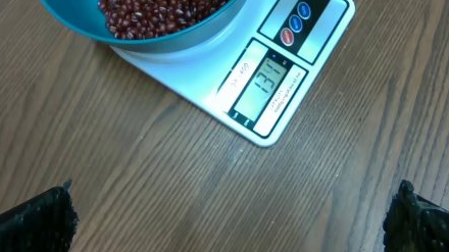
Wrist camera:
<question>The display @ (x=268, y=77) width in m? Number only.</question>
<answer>0.021</answer>
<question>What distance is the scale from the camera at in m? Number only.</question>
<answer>0.277</answer>
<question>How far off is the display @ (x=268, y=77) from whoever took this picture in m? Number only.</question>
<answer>0.276</answer>
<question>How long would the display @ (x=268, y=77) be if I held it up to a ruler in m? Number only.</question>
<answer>0.051</answer>
